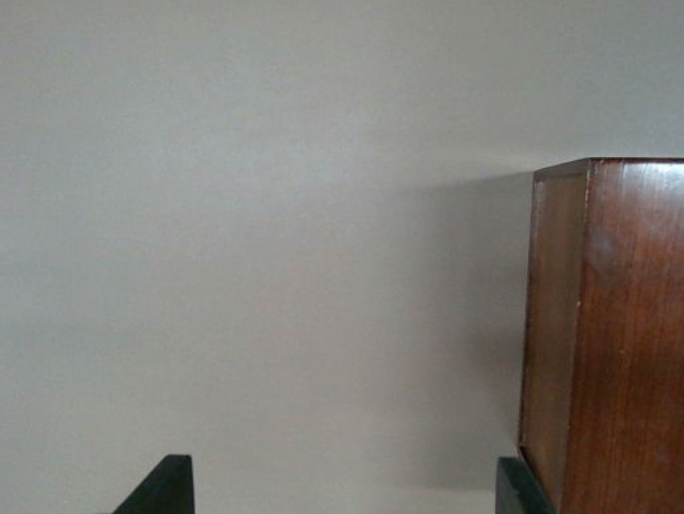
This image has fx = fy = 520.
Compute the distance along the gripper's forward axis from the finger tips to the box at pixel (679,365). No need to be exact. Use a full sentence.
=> Along the tool axis, the box at pixel (679,365) sits beyond the tool tip by 24 centimetres.
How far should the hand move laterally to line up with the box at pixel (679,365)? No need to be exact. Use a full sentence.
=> The arm's lateral step to align the jaws with the box at pixel (679,365) is 25 centimetres to the right.
